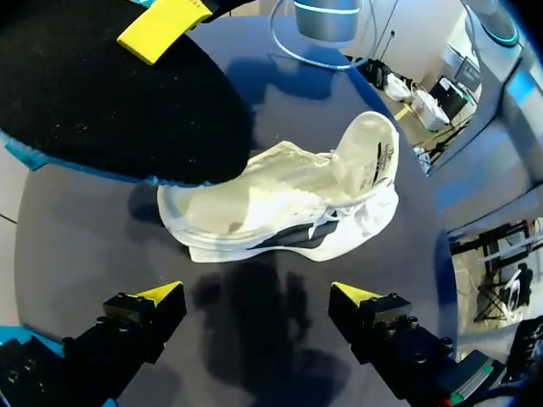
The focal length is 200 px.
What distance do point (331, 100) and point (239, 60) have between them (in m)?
0.250

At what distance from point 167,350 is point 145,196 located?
0.219 m

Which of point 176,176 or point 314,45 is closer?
point 176,176

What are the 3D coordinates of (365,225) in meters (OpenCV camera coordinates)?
(0.106, 0.024, 0.212)

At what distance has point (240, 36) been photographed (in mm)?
482

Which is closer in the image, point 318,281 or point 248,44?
point 318,281

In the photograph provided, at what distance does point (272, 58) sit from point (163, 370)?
665 millimetres

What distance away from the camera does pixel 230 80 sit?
37.2 centimetres

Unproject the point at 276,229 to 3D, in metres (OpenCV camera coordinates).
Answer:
(0.004, 0.021, 0.166)

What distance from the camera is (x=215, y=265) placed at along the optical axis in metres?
0.236

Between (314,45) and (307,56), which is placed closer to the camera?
(307,56)

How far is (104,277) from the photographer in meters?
0.204

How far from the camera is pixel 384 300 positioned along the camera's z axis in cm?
7.2

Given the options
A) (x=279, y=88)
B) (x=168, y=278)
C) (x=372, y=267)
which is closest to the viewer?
(x=168, y=278)

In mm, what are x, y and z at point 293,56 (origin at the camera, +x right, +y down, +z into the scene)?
(65, -395, 440)

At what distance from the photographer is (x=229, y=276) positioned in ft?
0.764

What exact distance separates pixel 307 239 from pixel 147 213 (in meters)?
0.217

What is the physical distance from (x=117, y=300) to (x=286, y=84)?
17.65 inches

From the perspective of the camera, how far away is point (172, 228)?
0.548 feet

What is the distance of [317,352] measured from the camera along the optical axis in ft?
0.672

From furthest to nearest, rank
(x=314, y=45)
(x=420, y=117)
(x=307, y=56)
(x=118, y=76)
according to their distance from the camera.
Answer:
1. (x=420, y=117)
2. (x=314, y=45)
3. (x=307, y=56)
4. (x=118, y=76)

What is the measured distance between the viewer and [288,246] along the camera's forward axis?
21.9 centimetres

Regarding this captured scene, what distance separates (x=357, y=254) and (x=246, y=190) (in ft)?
0.571
